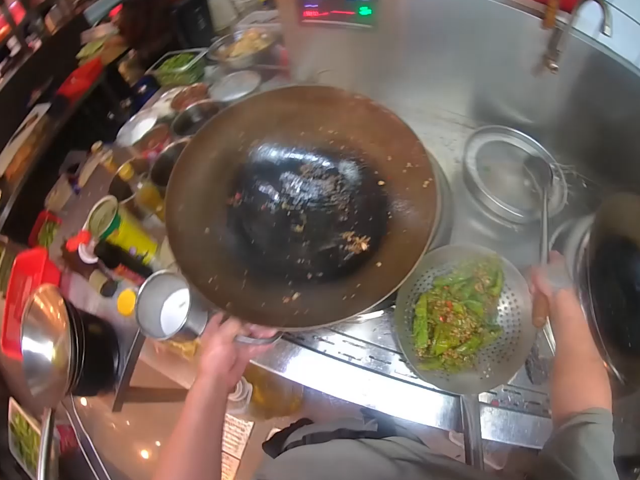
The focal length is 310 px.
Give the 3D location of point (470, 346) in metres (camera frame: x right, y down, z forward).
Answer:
(0.299, 0.208, 0.543)

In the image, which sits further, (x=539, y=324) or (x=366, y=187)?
(x=366, y=187)

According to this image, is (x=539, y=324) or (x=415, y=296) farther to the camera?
(x=415, y=296)

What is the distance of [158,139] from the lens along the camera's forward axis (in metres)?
0.79

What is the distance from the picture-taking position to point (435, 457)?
0.30 metres

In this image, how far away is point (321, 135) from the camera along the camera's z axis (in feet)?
2.23

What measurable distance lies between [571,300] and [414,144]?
0.41 meters

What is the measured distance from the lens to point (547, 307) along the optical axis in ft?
1.33

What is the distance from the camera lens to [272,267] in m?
0.61

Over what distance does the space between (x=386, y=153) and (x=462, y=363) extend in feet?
1.51

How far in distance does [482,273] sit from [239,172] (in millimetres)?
568

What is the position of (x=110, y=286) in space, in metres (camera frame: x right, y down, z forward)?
(-0.586, 0.113, 0.719)

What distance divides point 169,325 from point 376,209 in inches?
20.59

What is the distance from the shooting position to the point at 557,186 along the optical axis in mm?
651

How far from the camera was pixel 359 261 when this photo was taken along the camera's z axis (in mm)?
586

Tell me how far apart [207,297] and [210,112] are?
60.9 centimetres

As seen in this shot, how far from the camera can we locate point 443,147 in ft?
2.75

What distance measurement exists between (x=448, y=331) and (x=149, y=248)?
0.74 meters

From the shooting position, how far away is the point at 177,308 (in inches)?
25.16

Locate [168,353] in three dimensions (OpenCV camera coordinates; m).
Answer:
(-0.722, 0.514, 1.269)
